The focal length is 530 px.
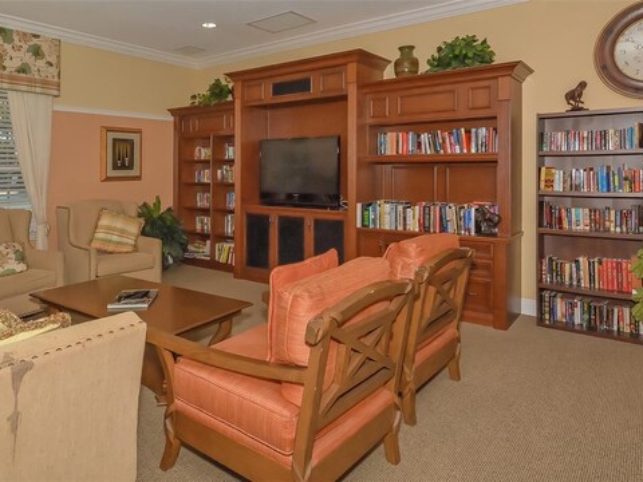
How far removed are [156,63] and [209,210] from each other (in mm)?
2007

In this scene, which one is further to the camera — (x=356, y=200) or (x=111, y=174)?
(x=111, y=174)

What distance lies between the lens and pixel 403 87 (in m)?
4.78

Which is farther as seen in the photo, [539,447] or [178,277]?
[178,277]

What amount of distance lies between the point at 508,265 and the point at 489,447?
2.19 meters

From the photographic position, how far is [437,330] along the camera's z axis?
9.46 feet

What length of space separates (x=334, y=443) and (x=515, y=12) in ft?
13.9

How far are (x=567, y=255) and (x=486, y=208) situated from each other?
786 mm

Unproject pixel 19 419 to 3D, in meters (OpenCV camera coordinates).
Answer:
(-0.69, 0.41, 1.15)

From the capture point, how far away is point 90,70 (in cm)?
587

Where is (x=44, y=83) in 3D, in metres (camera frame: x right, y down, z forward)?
(-2.91, -1.66, 5.36)

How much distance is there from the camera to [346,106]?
220 inches

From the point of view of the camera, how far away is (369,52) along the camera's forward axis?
201 inches

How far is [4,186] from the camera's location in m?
5.21

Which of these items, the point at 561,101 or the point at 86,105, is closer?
the point at 561,101

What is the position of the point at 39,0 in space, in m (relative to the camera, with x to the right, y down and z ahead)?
(-2.55, -2.18, 4.61)

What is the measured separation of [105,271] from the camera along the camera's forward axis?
4.77 m

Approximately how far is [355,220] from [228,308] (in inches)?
89.8

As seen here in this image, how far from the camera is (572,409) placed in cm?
293

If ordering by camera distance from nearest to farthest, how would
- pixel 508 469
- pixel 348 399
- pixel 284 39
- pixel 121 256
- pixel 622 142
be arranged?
pixel 348 399 < pixel 508 469 < pixel 622 142 < pixel 121 256 < pixel 284 39

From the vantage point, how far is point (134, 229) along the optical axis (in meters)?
5.31

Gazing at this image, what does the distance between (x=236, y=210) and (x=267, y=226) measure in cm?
45

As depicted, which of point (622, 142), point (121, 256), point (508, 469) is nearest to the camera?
point (508, 469)
